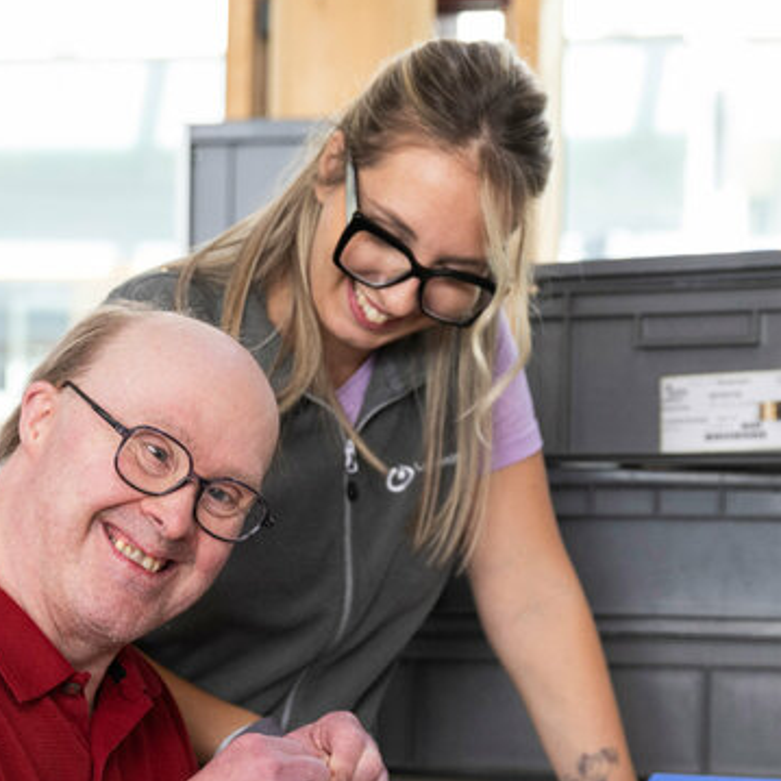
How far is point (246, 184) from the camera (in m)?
2.39
